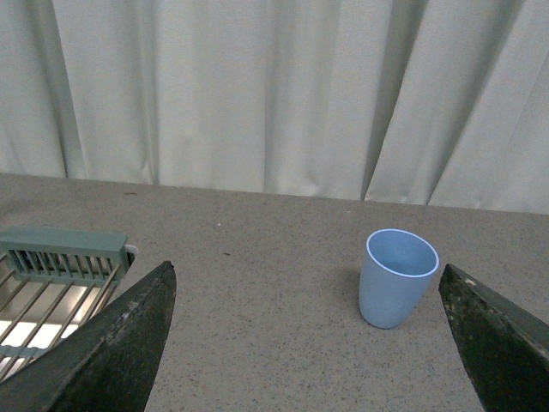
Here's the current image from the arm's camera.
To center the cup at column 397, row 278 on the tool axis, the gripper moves 11.8cm to the right and 16.7cm down.
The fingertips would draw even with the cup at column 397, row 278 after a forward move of 19.2cm.
